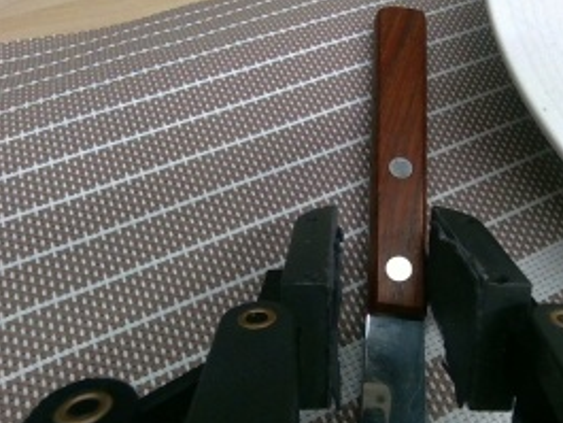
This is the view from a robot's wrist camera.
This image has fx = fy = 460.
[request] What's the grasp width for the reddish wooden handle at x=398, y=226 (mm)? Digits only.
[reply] 11
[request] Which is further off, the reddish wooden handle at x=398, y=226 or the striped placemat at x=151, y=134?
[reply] striped placemat
